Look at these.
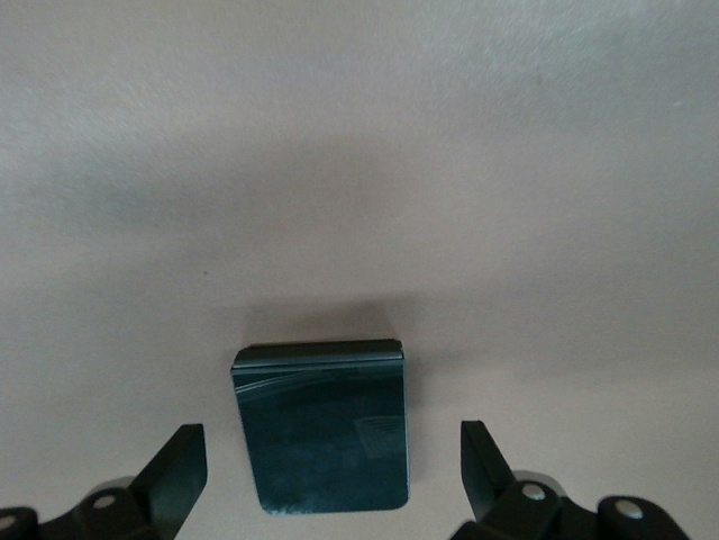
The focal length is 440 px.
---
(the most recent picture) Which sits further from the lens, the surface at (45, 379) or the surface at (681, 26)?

the surface at (45, 379)

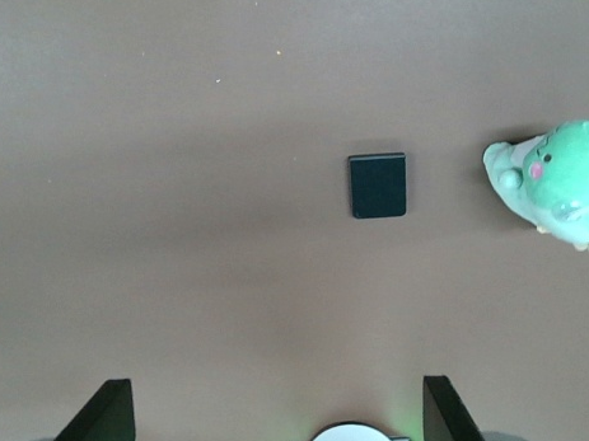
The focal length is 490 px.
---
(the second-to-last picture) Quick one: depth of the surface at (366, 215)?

Roughly 16.9 cm.

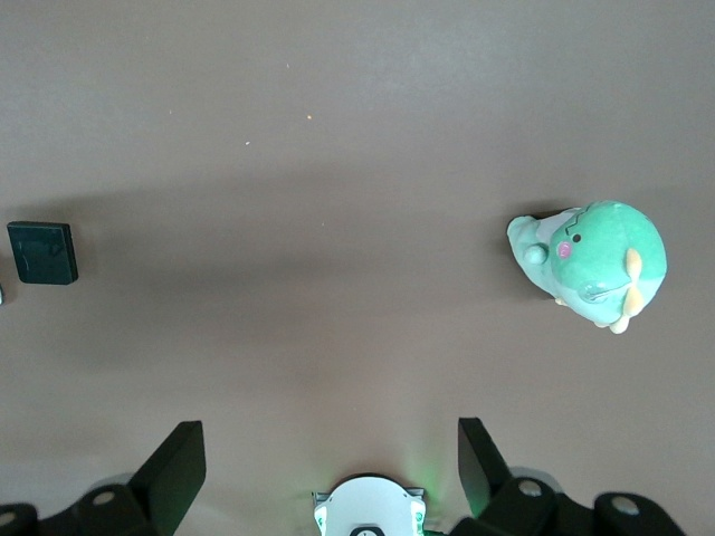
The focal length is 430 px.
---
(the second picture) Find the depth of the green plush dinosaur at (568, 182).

Depth: 45.6 cm.

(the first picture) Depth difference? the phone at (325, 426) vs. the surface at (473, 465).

It's 5.1 cm deeper.

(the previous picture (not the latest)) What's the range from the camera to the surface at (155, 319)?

Close to 74.0 cm.

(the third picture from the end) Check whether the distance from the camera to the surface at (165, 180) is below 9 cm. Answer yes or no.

No.

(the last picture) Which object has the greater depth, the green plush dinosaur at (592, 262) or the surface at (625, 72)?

The surface at (625, 72), it's more distant.

